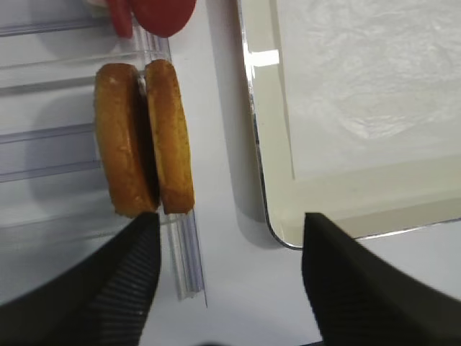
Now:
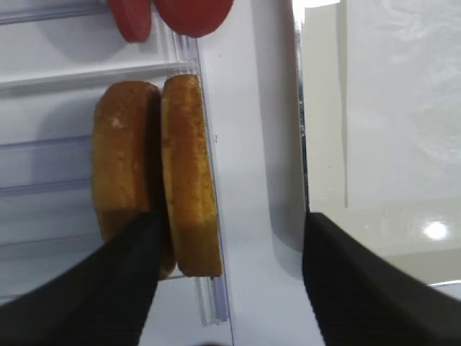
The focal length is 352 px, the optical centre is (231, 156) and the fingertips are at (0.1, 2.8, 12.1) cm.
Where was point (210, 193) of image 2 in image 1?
[183, 124]
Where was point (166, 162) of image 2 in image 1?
[151, 104]
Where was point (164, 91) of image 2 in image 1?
[146, 68]
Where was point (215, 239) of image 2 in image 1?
[188, 166]
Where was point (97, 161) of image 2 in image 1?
[99, 105]
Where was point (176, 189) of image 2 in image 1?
[159, 122]
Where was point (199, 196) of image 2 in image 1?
[176, 125]
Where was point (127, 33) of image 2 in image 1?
[117, 26]
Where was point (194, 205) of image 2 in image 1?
[172, 132]
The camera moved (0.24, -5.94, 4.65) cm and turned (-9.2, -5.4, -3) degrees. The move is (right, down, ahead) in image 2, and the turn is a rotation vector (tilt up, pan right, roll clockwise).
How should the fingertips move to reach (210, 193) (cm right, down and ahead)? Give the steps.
In image 1: (183, 124)
Lens distortion: small
With the camera's turn undone = (183, 124) rotated by (9.2, 5.4, 3) degrees = (219, 64)
Parallax in y = 64 - 193 = -129 px
Pixels from centre = 64 - 156 = -92 px
Depth = (focal length * move down - pixels from centre * move ahead) / parallax = (352 * (-5.94) - (-92) * 4.65) / (-129) = (-2090.88 - (-427.8)) / (-129) = -1663.08 / (-129) = 12.9 cm
Right of the camera = (x - centre x) * depth / focal length = (210 - 231) * 12.9 / 352 = -0.8 cm
Down from the camera = (y - centre y) * depth / focal length = (193 - 156) * 12.9 / 352 = 1.4 cm
From the fingertips = (right, down, depth) - fingertips = (-0.8, 1.4, 12.9) - (0.1, 2.8, 12.1) = (-0.9, -1.4, 0.8) cm
Would the fingertips close on that exact spot? maybe
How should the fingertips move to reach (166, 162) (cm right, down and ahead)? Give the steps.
In image 1: (151, 104)
Lens distortion: small
With the camera's turn undone = (151, 104) rotated by (9.2, 5.4, 3) degrees = (187, 42)
Parallax in y = 42 - 162 = -120 px
Pixels from centre = 42 - 156 = -114 px
Depth = (focal length * move down - pixels from centre * move ahead) / parallax = (352 * (-5.94) - (-114) * 4.65) / (-120) = (-2090.88 - (-530.1)) / (-120) = -1560.78 / (-120) = 13.0 cm
Right of the camera = (x - centre x) * depth / focal length = (166 - 231) * 13.0 / 352 = -2.4 cm
Down from the camera = (y - centre y) * depth / focal length = (162 - 156) * 13.0 / 352 = 0.2 cm
From the fingertips = (right, down, depth) - fingertips = (-2.4, 0.2, 13.0) - (0.1, 2.8, 12.1) = (-2.5, -2.6, 0.9) cm
Would the fingertips close on that exact spot? no
